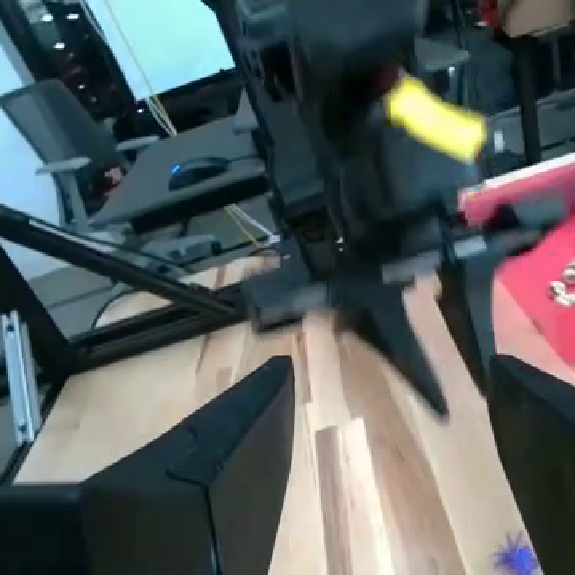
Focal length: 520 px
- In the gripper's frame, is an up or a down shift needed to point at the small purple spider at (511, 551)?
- Down.
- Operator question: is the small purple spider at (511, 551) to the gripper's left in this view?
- No.
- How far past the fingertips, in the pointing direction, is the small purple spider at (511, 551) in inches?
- Approx. 6 inches.
